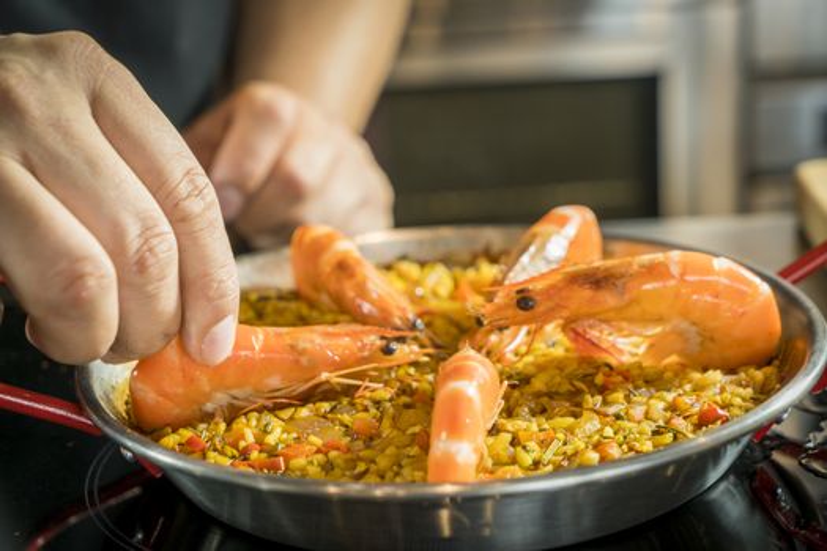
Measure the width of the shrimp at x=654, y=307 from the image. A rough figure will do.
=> roughly 4 centimeters
